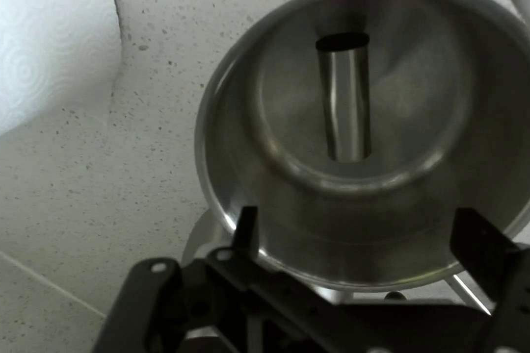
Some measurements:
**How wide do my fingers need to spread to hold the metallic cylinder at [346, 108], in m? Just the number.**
0.029

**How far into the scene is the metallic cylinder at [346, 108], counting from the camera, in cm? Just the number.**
23.4

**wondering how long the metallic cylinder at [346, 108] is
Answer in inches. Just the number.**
3.3

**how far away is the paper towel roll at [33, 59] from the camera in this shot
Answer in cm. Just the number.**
18.3

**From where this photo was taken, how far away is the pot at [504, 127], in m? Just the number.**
0.202

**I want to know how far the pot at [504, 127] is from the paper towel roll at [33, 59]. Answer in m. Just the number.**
0.253

